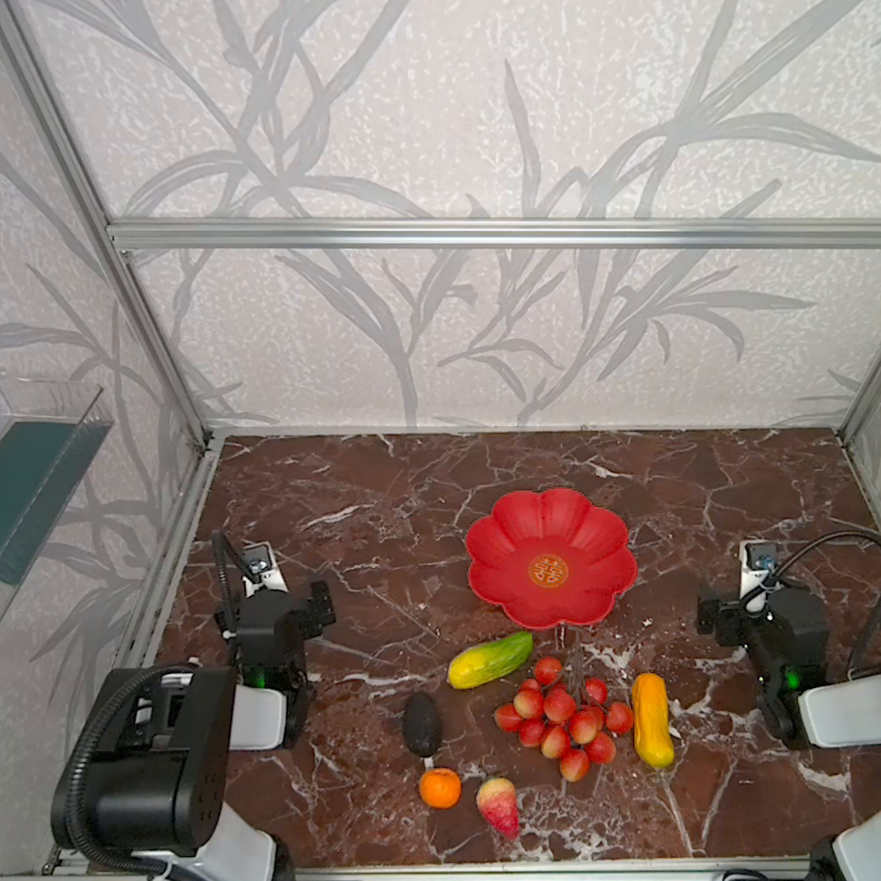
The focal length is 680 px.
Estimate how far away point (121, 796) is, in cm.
45.3
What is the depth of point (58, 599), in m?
0.89
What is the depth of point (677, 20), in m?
0.79
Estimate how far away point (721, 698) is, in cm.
93.4
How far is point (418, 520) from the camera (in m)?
1.12
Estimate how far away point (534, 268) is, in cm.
103.3
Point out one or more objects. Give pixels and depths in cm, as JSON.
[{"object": "aluminium frame crossbar", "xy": [880, 233], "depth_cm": 96.1}]
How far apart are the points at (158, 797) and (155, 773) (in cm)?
1.6
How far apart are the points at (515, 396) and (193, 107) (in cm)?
63.5
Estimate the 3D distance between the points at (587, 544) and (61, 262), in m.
0.83
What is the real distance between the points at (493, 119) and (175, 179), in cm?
43.4
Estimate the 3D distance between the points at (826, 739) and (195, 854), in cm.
57.1
